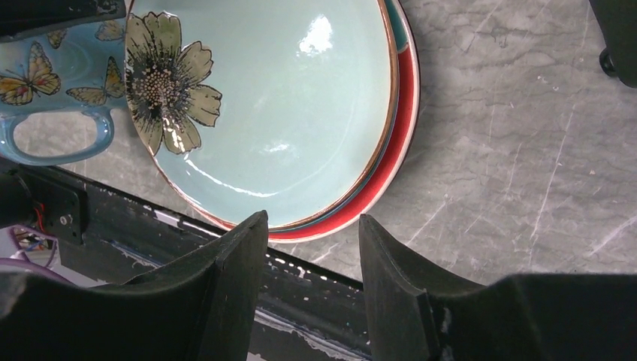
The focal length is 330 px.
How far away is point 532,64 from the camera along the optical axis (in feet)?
0.645

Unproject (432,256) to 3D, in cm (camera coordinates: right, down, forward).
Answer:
(8.2, 5.9, 24.6)

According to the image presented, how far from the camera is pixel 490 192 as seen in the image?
0.222m

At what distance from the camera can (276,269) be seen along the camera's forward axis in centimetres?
30.1

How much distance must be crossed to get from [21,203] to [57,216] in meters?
0.040

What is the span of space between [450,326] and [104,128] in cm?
34.4

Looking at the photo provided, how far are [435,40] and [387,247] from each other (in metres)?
0.167

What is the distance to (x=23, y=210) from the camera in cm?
38.1

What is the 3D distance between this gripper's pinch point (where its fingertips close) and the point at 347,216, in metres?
0.070

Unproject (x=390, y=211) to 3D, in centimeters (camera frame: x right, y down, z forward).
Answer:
(5.0, 2.5, 24.9)

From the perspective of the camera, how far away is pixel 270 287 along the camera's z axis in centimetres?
30.7

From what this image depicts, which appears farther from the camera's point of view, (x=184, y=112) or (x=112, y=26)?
(x=112, y=26)

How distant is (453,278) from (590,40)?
0.193m

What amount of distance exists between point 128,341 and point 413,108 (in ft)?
0.559

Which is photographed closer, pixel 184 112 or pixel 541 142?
pixel 541 142

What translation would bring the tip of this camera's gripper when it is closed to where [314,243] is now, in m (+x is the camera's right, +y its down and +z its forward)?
(-0.003, 0.036, 0.131)

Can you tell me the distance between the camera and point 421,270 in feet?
0.268

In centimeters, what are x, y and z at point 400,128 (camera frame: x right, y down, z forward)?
(4.4, -3.0, 19.0)

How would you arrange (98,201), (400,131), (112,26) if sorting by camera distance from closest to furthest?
(400,131), (112,26), (98,201)

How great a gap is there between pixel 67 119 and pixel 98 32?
0.502 feet

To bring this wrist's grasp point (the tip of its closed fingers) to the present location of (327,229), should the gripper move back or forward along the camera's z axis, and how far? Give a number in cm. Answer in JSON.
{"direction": "forward", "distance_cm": 7.4}

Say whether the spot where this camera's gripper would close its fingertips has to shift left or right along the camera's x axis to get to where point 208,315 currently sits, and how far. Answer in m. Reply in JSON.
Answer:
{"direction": "left", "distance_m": 0.021}

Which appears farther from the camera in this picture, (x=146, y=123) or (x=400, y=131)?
(x=146, y=123)

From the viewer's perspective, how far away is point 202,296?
71 millimetres

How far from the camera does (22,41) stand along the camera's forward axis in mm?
209

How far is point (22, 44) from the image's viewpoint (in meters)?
0.209

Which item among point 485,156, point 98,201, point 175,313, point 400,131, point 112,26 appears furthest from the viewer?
point 98,201
